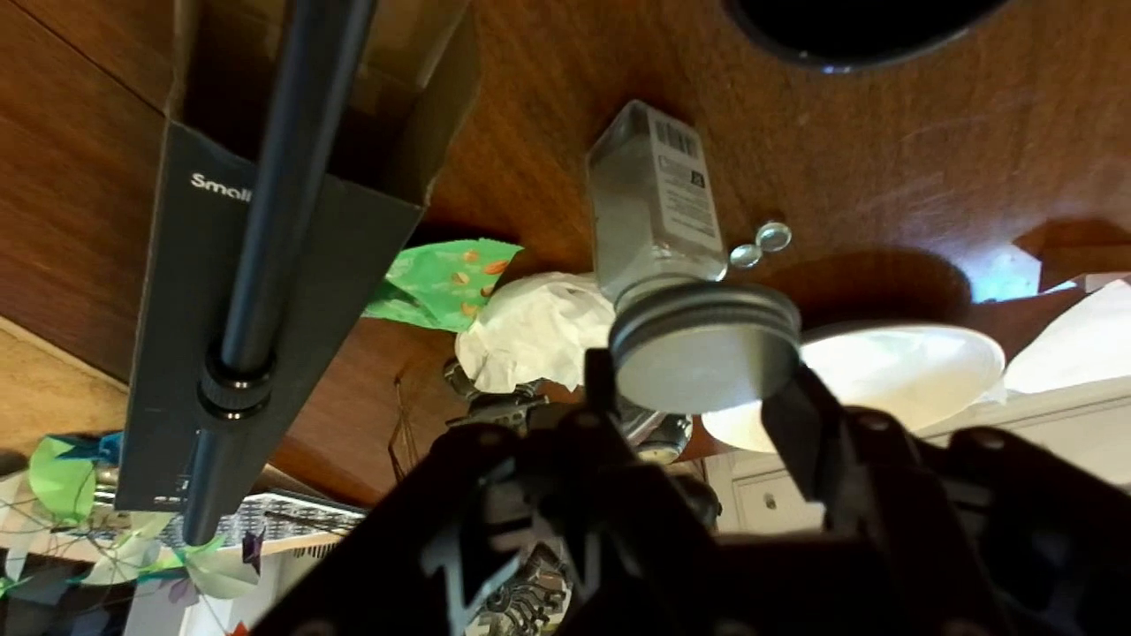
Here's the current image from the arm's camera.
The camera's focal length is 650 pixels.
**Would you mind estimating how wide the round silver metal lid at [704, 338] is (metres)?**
Roughly 0.043 metres.

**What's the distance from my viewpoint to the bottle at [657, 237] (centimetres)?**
Roughly 24.1 centimetres.

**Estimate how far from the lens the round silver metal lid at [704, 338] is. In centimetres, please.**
Roughly 13.8 centimetres.

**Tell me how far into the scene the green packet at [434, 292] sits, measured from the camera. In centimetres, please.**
Roughly 36.4 centimetres.

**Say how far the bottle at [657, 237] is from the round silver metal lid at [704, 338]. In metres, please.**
Roughly 0.109 metres.

